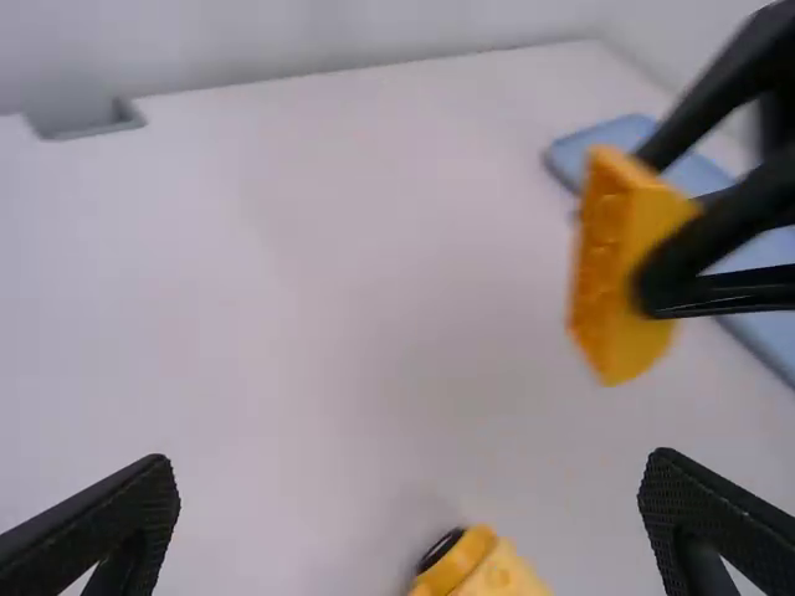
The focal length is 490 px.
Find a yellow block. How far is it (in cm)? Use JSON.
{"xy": [634, 210], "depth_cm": 11.3}
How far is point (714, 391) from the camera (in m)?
0.37
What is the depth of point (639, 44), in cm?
76.5
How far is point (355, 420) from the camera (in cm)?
25.7
